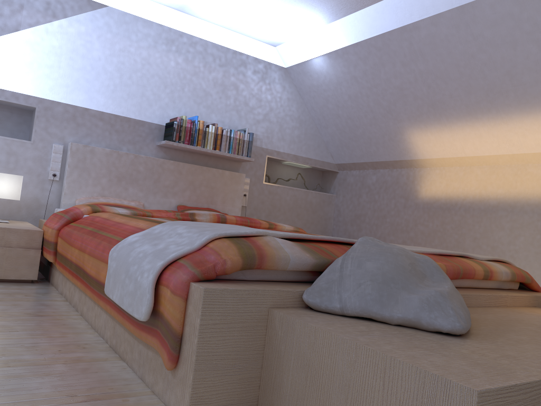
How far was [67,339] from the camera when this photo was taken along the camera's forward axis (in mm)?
1824

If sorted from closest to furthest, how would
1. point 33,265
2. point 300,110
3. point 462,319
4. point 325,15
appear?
point 462,319, point 33,265, point 325,15, point 300,110

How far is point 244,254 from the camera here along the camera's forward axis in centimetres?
139

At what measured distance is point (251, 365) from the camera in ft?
4.28

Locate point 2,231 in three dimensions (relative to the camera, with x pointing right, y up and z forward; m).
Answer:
(-1.59, -0.17, 2.78)

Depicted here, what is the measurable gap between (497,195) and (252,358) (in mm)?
3216

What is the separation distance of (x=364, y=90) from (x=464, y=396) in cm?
390

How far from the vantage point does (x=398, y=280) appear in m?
1.38

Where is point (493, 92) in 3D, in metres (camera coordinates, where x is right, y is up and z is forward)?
(1.67, 0.82, 3.51)

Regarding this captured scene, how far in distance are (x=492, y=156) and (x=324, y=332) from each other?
3294 mm

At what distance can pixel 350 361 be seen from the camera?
105 centimetres

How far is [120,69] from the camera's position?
405 cm

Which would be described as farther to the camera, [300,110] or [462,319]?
[300,110]

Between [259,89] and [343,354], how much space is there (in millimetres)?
4082

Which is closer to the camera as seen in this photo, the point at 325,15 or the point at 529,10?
the point at 529,10

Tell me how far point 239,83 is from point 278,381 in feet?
12.7

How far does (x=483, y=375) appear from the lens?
2.94 feet

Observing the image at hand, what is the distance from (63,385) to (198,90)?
3486mm

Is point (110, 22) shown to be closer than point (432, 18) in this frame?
No

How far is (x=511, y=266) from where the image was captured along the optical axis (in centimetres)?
230

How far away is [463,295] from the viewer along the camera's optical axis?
1843 millimetres

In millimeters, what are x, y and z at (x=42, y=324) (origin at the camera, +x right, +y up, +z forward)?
(-969, -517, 1988)

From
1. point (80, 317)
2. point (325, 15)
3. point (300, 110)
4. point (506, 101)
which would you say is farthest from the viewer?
point (300, 110)
